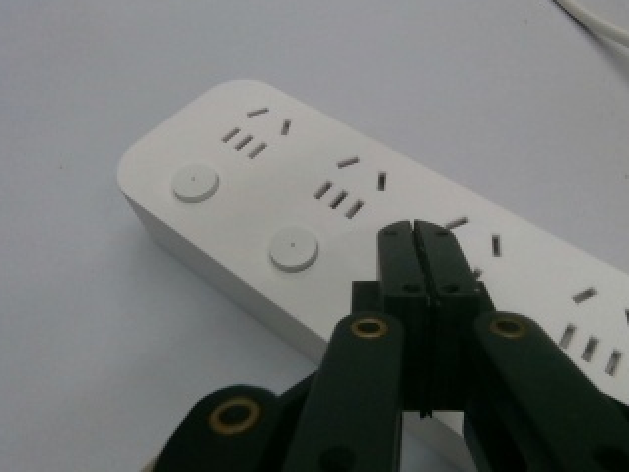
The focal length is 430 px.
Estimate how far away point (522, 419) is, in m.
0.055
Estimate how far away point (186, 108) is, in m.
0.158
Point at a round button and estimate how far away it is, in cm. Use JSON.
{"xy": [196, 178], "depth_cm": 14.0}
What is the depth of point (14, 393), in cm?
13.4
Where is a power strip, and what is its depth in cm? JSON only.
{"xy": [263, 190], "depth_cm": 14.0}
